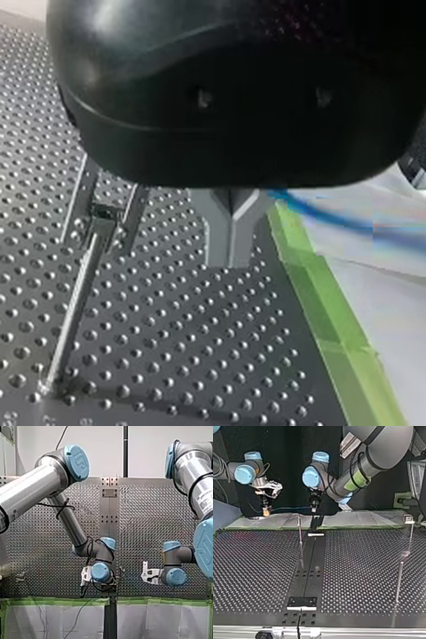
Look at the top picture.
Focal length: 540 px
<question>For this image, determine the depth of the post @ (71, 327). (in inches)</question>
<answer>10.8 inches</answer>
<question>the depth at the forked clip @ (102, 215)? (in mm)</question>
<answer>239 millimetres</answer>
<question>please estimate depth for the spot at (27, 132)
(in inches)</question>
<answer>20.5 inches</answer>
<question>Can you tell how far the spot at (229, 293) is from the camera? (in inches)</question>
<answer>16.8 inches</answer>
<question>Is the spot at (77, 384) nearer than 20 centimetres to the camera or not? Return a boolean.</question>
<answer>false</answer>
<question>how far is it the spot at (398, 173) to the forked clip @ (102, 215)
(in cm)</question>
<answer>72.4 centimetres</answer>
